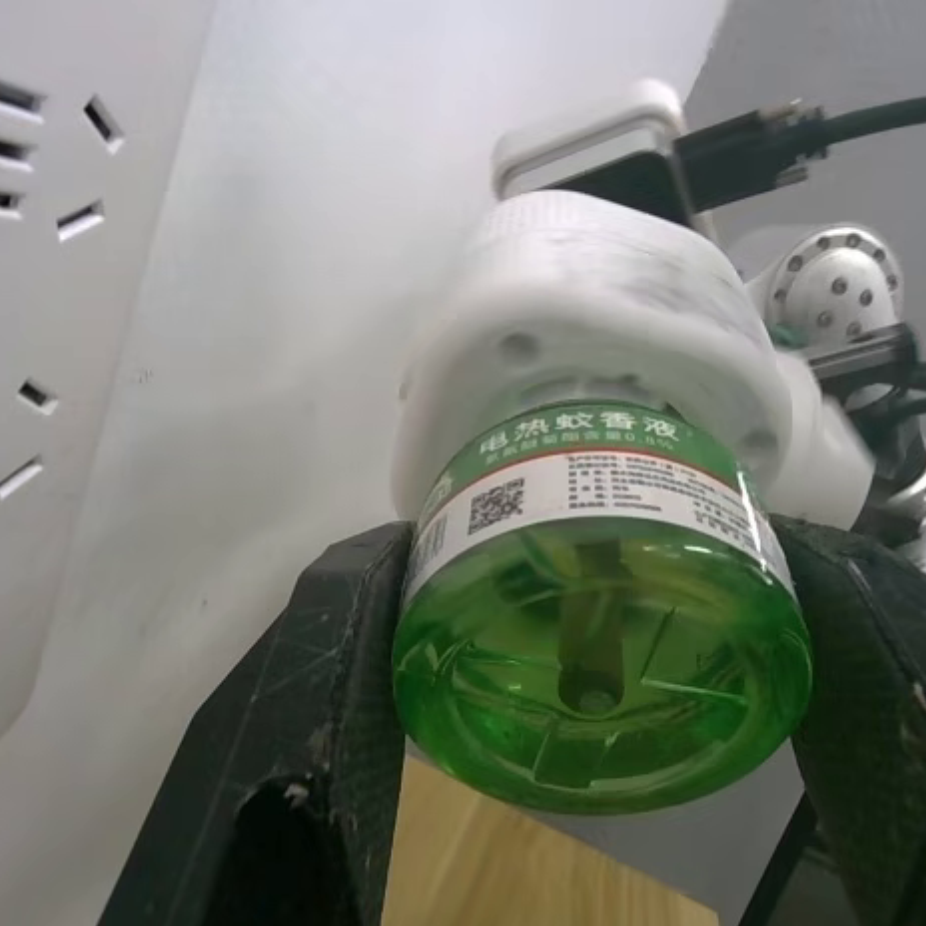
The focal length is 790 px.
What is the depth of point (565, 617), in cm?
7.4
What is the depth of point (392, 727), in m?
0.078
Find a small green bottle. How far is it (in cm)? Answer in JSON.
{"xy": [603, 643], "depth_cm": 7.6}
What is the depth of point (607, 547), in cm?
7.0
